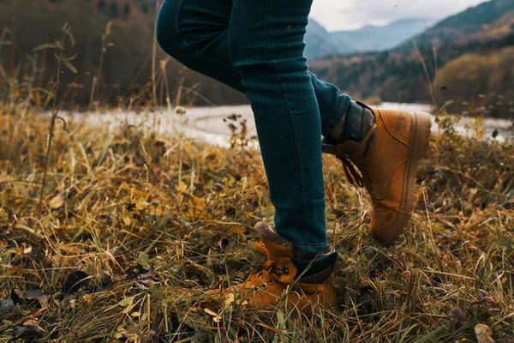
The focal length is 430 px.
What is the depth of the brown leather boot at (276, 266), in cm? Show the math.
Opposite edges: (207, 292), (335, 293)
Actual size ≈ 30.8 cm
Size in pixels = √((335 − 207)² + (293 − 292)²) = 128 px
Depth = focal length × actual size ÷ size in pixels = 430 × 30.8 ÷ 128 = 103.5 cm
